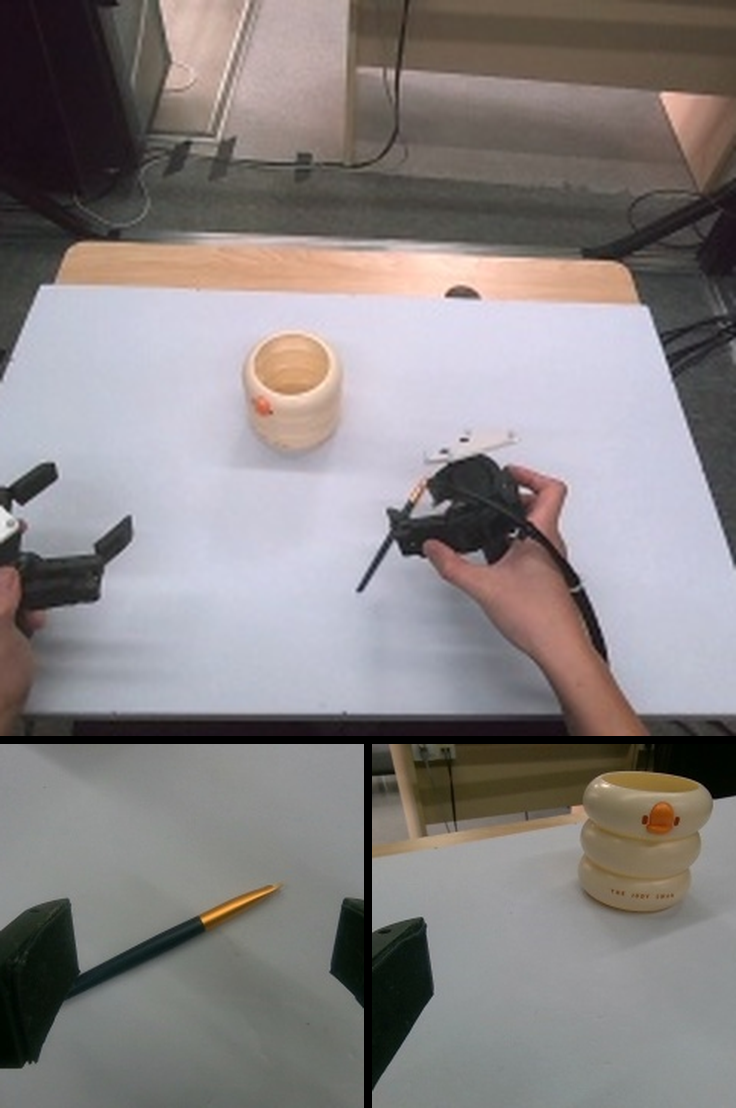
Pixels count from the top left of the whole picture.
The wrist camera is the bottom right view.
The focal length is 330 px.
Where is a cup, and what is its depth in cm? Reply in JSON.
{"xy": [647, 850], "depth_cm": 25.1}
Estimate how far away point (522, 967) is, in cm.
23.2
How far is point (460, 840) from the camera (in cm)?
47.5
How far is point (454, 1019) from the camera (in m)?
0.194
